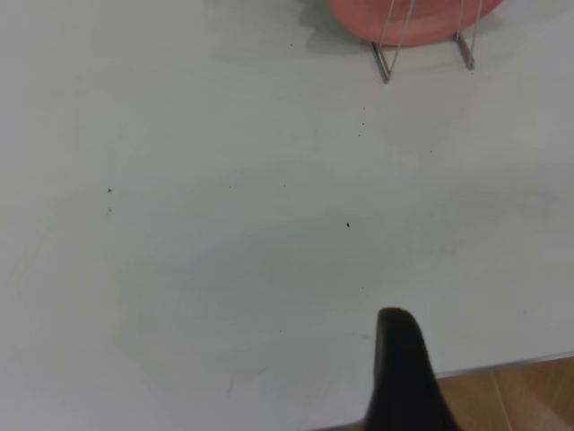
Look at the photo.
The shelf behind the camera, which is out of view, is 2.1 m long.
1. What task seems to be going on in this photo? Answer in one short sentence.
A gripper is moving over a mostly bare white surface, perhaps to handle the reddish object in a wire rack.
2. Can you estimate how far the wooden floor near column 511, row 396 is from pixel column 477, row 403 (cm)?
2.6 centimeters.
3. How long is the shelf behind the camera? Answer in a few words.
2.1 m
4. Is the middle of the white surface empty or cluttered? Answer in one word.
Empty
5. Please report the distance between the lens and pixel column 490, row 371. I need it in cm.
41.2 centimeters.
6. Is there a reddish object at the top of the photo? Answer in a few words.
Yes, there is.
